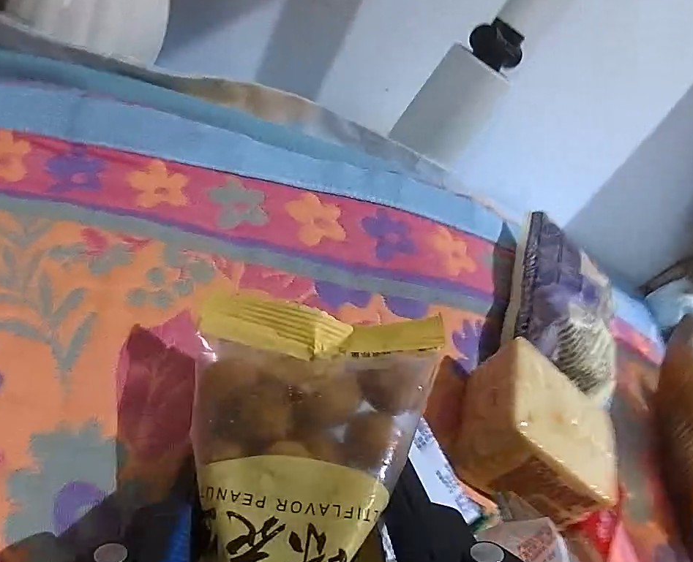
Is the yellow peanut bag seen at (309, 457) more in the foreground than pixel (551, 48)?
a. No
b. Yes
b
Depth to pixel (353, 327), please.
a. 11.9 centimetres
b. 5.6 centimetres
a
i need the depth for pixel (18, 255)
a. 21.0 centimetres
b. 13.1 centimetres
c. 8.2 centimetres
b
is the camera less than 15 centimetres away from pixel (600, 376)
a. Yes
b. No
b
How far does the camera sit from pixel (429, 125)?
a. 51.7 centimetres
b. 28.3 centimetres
b
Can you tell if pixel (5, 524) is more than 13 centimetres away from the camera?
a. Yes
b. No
b
